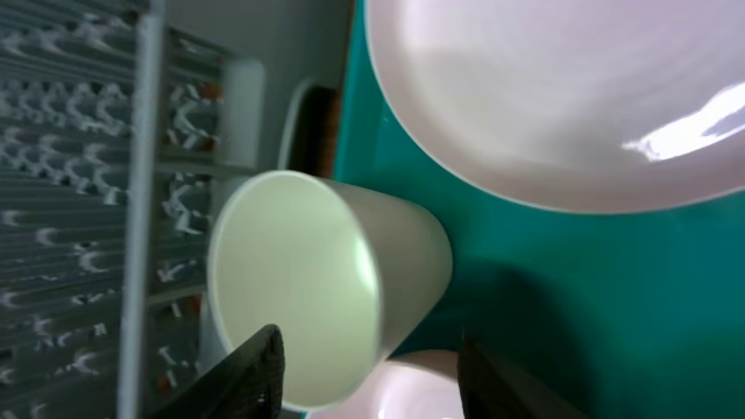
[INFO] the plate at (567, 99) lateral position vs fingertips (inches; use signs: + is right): 3.0
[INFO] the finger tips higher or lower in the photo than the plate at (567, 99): lower
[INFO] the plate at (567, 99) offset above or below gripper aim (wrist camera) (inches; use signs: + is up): 1.9
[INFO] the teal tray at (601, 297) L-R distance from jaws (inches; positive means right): 3.7
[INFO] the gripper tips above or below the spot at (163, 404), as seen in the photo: above
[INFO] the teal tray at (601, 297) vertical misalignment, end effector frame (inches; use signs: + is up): -0.9
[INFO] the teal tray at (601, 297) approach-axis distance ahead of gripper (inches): 2.0
